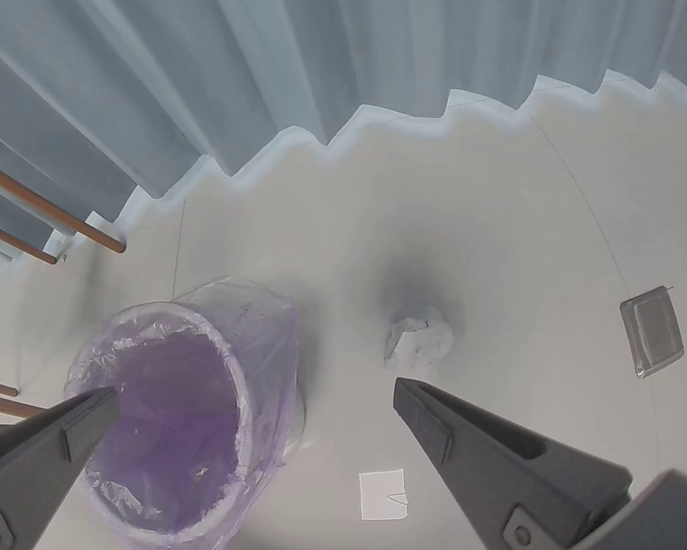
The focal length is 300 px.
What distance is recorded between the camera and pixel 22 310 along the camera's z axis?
23.33 inches

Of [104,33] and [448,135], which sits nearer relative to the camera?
[104,33]

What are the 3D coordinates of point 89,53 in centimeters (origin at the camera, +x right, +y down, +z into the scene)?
(-40.1, -37.2, 29.3)

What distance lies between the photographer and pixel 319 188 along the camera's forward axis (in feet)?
1.85

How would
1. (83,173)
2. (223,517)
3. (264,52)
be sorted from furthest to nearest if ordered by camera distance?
(83,173) → (264,52) → (223,517)

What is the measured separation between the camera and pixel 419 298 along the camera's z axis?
1.512 feet

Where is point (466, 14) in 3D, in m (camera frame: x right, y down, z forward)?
(0.235, -0.414, 0.391)

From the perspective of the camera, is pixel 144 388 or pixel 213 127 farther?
pixel 213 127

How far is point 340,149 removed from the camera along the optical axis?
587mm

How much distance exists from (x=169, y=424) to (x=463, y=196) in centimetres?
54.7

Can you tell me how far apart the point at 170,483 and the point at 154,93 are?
2.020 ft

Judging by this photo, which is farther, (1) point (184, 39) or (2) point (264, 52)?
(2) point (264, 52)

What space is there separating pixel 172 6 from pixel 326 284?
495 mm

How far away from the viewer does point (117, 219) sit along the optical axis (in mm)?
614

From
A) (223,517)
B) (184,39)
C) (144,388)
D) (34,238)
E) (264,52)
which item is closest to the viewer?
(223,517)

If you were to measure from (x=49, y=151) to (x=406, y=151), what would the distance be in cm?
74.6

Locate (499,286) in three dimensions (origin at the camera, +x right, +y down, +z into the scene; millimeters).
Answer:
(236, 20, 447)

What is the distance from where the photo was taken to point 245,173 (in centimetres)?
59.7

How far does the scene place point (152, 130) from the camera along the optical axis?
47.7 centimetres

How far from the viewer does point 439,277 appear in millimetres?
468

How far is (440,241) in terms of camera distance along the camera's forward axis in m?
0.49

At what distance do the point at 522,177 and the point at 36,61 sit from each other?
848 mm

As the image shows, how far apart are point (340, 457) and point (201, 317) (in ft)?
0.96
